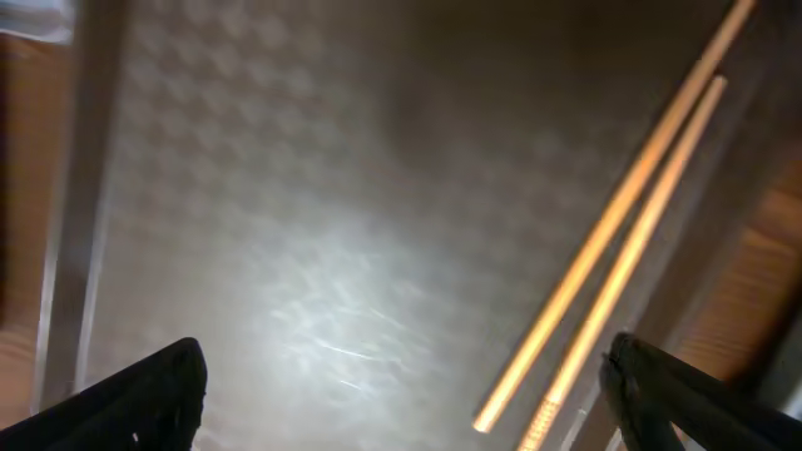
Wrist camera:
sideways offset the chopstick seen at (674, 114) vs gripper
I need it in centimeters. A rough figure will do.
right by 12 cm

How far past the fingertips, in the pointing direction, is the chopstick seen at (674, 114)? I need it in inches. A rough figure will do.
roughly 4 in

